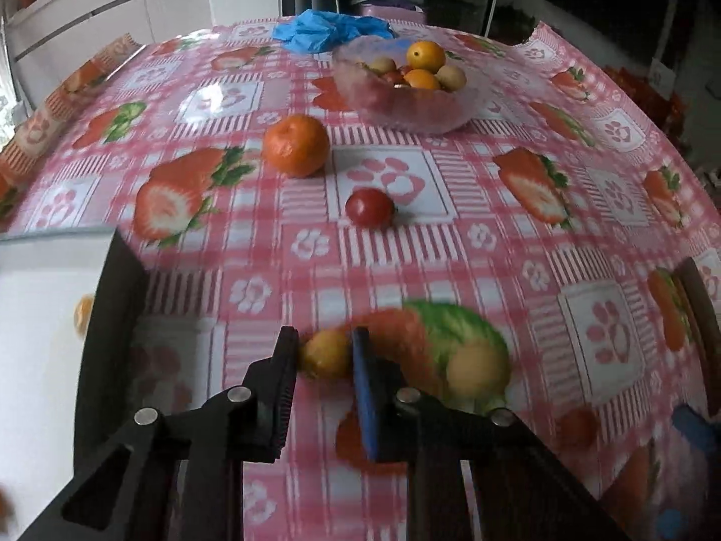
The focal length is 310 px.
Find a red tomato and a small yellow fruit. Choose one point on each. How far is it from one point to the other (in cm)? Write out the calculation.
Red tomato: at (369, 207), depth ≈ 15.3 cm
Small yellow fruit: at (325, 356), depth ≈ 11.0 cm
Difference in the image plane ≈ 6.6 cm
Depth difference = 15.3 - 11.0 = 4.3 cm
Straight-line distance = sqrt(difference in the image plane^2 + depth difference^2) = sqrt(6.6^2 + 4.3^2) = 7.9 cm
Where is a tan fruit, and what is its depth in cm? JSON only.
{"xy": [383, 65], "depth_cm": 23.4}
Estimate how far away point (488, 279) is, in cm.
14.9
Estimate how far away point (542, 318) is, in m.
0.136
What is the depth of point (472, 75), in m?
0.205
